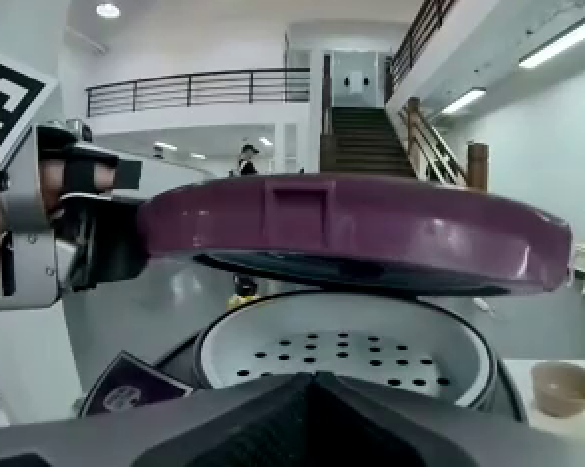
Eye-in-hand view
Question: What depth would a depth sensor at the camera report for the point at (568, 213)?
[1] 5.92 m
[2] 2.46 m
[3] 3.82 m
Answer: 2

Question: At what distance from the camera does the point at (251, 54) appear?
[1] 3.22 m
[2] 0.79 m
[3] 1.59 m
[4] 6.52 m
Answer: 4

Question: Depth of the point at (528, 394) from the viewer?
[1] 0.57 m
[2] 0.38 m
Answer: 2

